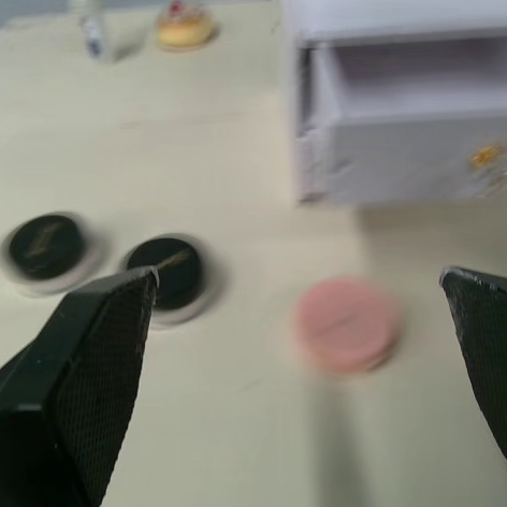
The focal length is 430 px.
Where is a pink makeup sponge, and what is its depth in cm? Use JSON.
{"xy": [348, 319], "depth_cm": 23.3}
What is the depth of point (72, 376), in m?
0.059
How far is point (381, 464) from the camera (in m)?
0.189
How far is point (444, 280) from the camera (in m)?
0.102
